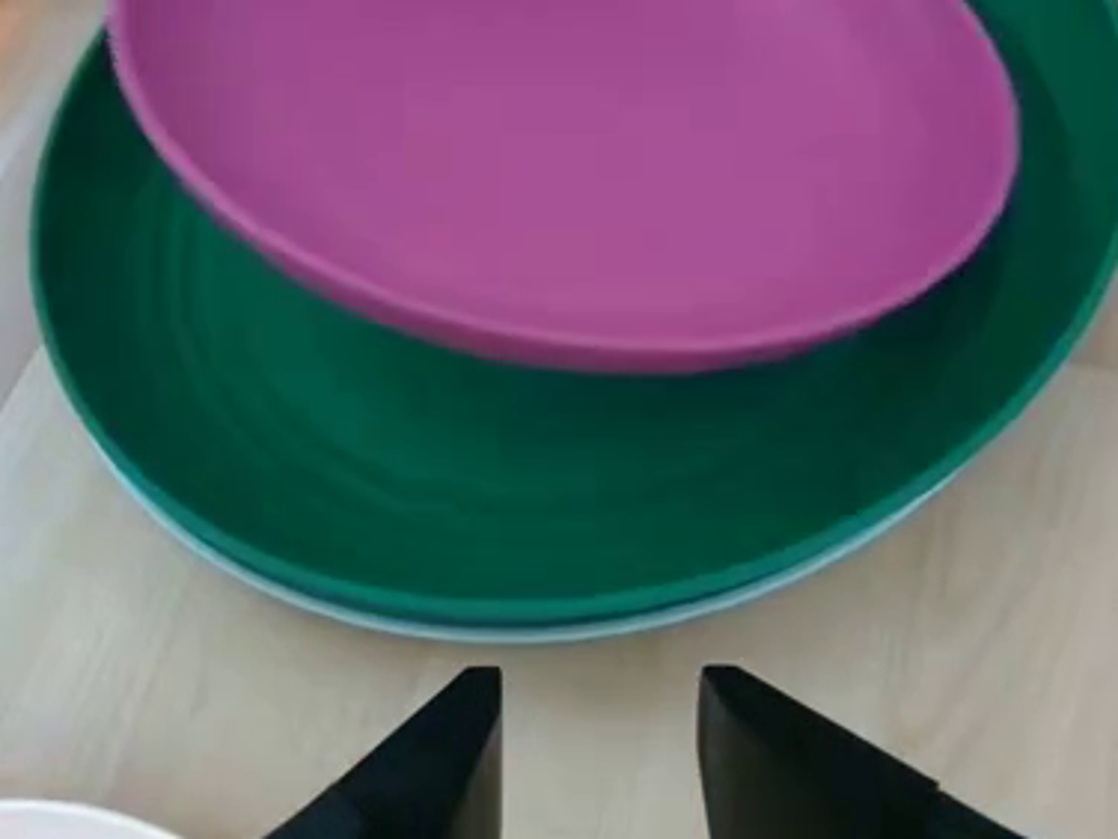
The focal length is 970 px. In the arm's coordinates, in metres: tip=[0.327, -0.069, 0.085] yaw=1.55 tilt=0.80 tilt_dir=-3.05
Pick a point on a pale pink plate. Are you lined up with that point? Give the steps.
Pale pink plate: pixel (590, 179)
Going straight down, the gripper lands at: (618, 837)
Error right in the image ≈ 0.002 m
Error up in the image ≈ 0.149 m
Image right, in the arm's axes = (cos(yaw), sin(yaw)) = (cos(1.55), sin(1.55)) = (0.021, 1.000)
Image up, in the arm's axes = (-sin(yaw), cos(yaw)) = (-1.000, 0.021)
Move = error right × image right + error up × image up = 0.002 × (0.021, 1.000) + 0.149 × (-1.000, 0.021) = (-0.149, 0.005) m
Target = tip + move = (0.327, -0.069) + (-0.149, 0.005) = (0.178, -0.064) m
Length of the move = √((-0.149)² + 0.005²) = 0.149 m
Lined up (within 0.02 m)? 0.149 ≥ 0.02, so no
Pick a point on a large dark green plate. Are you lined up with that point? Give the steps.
Large dark green plate: pixel (456, 492)
Going straight down, the gripper lands at: (618, 837)
Error right in the image ≈ -0.033 m
Error up in the image ≈ 0.075 m
Image right, in the arm's axes = (cos(yaw), sin(yaw)) = (cos(1.55), sin(1.55)) = (0.021, 1.000)
Image up, in the arm's axes = (-sin(yaw), cos(yaw)) = (-1.000, 0.021)
Move = error right × image right + error up × image up = -0.033 × (0.021, 1.000) + 0.075 × (-1.000, 0.021) = (-0.076, -0.031) m
Target = tip + move = (0.327, -0.069) + (-0.076, -0.031) = (0.251, -0.100) m
Length of the move = √((-0.076)² + (-0.031)²) = 0.082 m
Lined up (within 0.02 m)? 0.082 ≥ 0.02, so no
